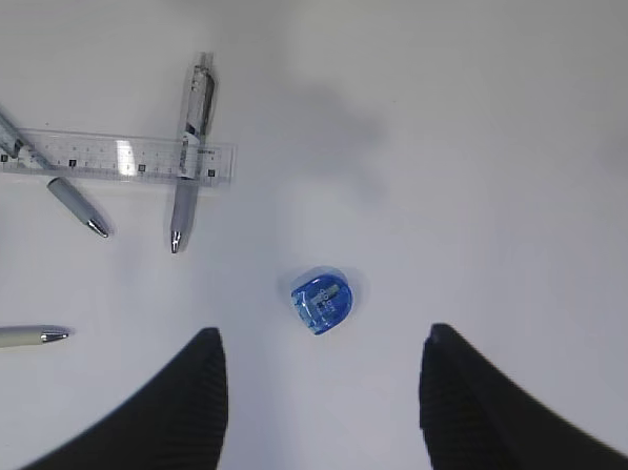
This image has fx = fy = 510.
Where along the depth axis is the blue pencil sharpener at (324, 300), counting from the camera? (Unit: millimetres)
363 mm.
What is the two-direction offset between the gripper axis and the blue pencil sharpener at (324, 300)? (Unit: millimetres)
The sideways and vertical offset from the gripper's axis to the blue pencil sharpener at (324, 300) is 7 mm to the right and 120 mm down.
